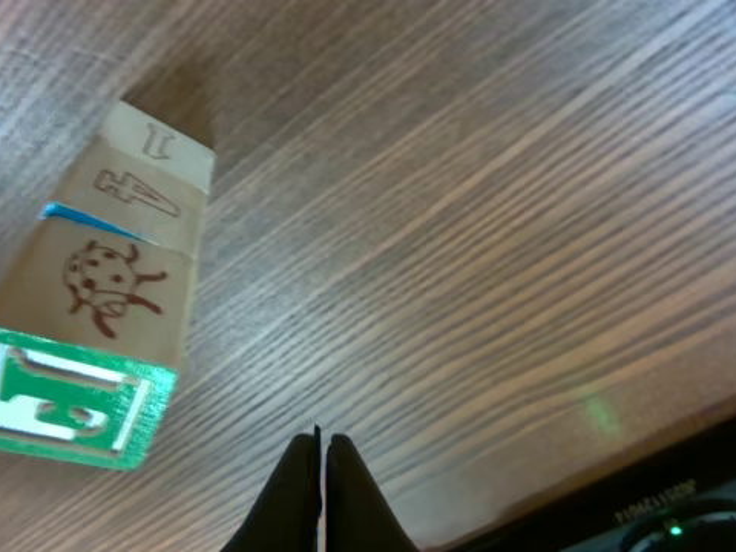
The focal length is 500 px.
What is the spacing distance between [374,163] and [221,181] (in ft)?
0.159

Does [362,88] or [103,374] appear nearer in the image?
[103,374]

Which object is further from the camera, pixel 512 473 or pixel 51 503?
pixel 512 473

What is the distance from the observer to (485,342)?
0.215 meters

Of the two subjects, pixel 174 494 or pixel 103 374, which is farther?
pixel 174 494

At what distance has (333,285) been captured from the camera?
18.3 cm

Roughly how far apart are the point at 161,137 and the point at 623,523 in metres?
0.307

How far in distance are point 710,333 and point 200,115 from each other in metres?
0.235

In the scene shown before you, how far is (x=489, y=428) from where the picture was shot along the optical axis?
0.837 ft

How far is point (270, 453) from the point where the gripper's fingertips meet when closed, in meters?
0.159

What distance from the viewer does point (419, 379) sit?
0.223 metres

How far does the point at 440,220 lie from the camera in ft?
0.571

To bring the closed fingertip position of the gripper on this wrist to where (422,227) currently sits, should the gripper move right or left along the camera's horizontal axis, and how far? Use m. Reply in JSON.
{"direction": "right", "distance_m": 0.027}

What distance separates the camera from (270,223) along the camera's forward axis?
0.163m

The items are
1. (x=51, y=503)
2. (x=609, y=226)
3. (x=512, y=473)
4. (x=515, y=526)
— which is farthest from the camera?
(x=515, y=526)

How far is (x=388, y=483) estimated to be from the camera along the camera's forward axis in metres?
0.273

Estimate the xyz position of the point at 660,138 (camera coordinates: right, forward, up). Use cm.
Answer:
(9.4, 16.9, 4.5)

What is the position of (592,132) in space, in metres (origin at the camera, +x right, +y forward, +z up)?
(0.071, 0.164, 0.046)

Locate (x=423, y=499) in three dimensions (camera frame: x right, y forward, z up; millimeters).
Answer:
(31, 289, -128)

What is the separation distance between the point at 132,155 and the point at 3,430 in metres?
0.065

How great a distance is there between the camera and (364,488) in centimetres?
7.0

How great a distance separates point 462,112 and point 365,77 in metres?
0.032

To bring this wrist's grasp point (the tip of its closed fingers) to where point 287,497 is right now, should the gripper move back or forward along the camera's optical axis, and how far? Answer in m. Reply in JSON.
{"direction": "back", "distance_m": 0.028}

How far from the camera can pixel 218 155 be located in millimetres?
146

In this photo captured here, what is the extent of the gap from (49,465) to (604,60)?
0.276m

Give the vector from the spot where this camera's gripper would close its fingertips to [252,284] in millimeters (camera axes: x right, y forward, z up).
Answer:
(-33, 83, 32)

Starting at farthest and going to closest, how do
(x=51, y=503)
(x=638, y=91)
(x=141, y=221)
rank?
(x=51, y=503) → (x=638, y=91) → (x=141, y=221)
